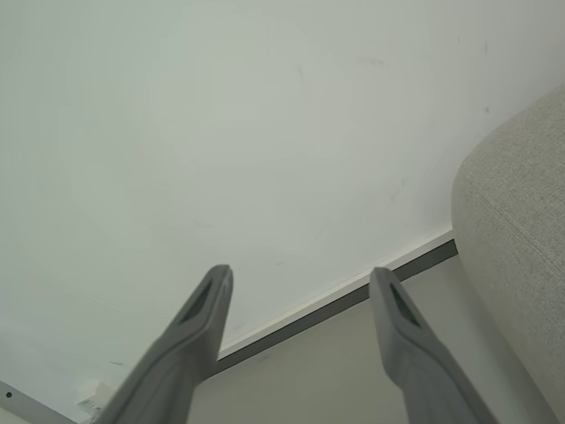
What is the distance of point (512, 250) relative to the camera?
28.3cm

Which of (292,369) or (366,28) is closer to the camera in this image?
(366,28)

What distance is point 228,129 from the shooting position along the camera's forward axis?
0.635 metres

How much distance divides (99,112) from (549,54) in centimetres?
75.2

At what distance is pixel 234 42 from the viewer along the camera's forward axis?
1.887 feet

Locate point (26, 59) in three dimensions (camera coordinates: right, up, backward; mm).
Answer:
(-411, 242, -600)

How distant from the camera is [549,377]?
0.792 feet

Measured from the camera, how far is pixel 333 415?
614mm

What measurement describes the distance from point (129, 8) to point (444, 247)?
27.71 inches

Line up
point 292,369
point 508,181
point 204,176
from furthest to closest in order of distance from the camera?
point 292,369, point 204,176, point 508,181

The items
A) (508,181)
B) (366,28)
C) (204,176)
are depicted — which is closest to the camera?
(508,181)

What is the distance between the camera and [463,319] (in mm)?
603

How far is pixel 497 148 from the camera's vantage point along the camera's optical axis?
359 millimetres

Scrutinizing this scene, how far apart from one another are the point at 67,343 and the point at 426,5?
1.069 m

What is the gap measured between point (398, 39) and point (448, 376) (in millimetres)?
597

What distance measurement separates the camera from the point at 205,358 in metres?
0.082

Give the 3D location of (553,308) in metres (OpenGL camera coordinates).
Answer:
(0.194, -0.068, -0.229)

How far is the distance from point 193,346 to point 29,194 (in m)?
0.788

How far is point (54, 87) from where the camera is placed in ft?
2.027

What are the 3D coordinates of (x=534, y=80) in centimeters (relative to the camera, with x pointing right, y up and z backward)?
(42.0, 22.1, -57.5)

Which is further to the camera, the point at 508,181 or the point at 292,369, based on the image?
the point at 292,369

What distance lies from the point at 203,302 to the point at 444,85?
0.619 metres

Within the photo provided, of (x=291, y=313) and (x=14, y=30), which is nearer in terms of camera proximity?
(x=14, y=30)
